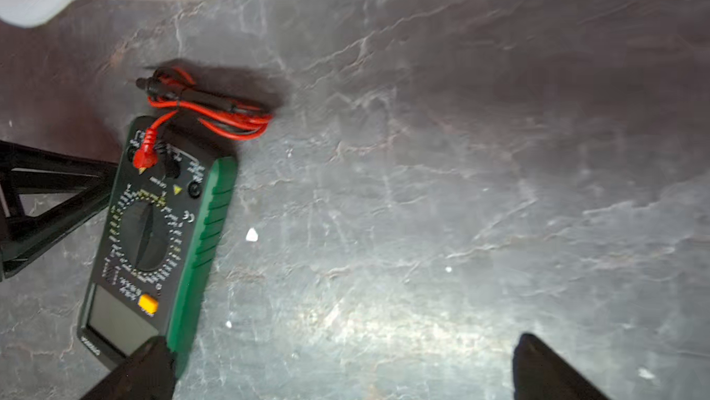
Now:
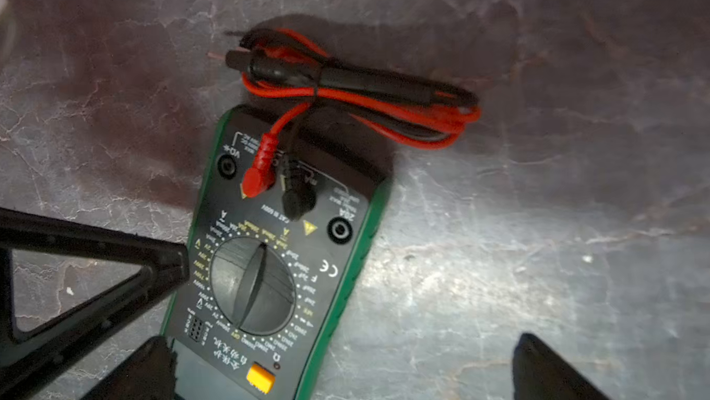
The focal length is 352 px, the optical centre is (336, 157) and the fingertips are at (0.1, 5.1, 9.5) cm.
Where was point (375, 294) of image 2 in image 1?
[313, 308]
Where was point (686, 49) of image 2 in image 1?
[484, 126]
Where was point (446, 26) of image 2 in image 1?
[345, 114]
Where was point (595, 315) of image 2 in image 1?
[459, 312]
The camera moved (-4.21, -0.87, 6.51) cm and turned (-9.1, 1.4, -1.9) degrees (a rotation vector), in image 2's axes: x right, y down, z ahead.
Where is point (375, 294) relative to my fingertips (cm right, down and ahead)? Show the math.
Same point in image 1: (313, 308)
Lens distortion: small
Corrected for the turn = (313, 308) rotated by (9.1, -1.4, 1.9) degrees = (302, 245)
Shift in x = 302 - 375 = -73 px
Pixels from centre = 302 - 336 = -34 px
Depth = (focal length * move right - pixels from centre * move ahead) / shift = (352 * (-4.21) - (-34) * 6.51) / (-73) = (-1481.92 - (-221.34)) / (-73) = -1260.58 / (-73) = 17.3 cm
Right of the camera ≈ 1.9 cm
Down from the camera ≈ 6.3 cm
From the fingertips = (right, down, depth) - fingertips = (1.9, 6.3, 17.3) - (0.1, 5.1, 9.5) = (1.8, 1.2, 7.8) cm
Between the fingers? no
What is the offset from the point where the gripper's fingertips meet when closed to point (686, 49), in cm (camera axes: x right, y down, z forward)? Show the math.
Same point in image 1: (484, 126)
Lens distortion: small
Corrected for the turn = (484, 126) rotated by (9.1, -1.4, 1.9) degrees = (480, 74)
Shift in x = 480 - 686 = -206 px
Pixels from centre = 480 - 336 = 144 px
Depth = (focal length * move right - pixels from centre * move ahead) / shift = (352 * (-4.21) - 144 * 6.51) / (-206) = (-1481.92 - 937.44) / (-206) = -2419.36 / (-206) = 11.7 cm
Right of the camera ≈ 11.7 cm
Down from the camera ≈ -3.3 cm
From the fingertips = (right, down, depth) - fingertips = (11.7, -3.3, 11.7) - (0.1, 5.1, 9.5) = (11.6, -8.4, 2.2) cm
Between the fingers? no
